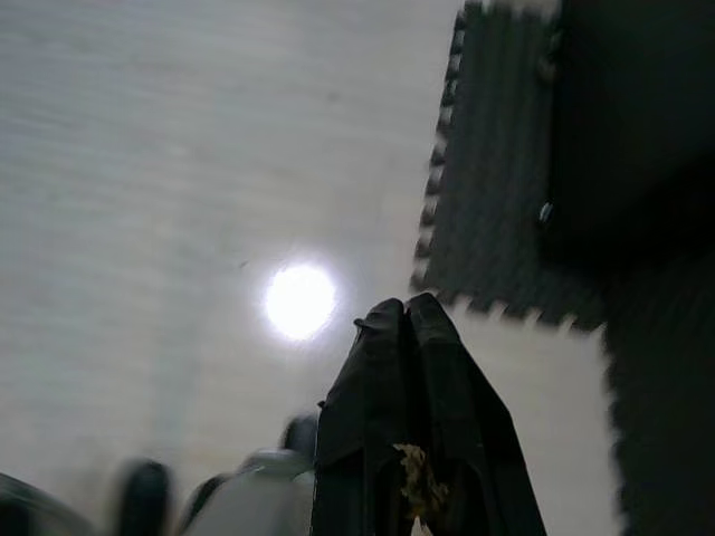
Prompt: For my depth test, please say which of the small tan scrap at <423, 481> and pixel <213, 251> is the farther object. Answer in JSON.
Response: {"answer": "pixel <213, 251>"}

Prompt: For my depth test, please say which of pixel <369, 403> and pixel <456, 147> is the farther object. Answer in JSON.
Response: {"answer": "pixel <456, 147>"}

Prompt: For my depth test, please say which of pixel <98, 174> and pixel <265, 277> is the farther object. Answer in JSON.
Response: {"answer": "pixel <98, 174>"}

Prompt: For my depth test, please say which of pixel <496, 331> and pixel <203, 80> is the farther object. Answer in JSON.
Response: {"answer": "pixel <203, 80>"}

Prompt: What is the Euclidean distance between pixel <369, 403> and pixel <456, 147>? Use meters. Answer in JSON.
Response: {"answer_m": 0.736}

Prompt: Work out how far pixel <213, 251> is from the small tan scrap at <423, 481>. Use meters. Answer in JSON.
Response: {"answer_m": 0.725}

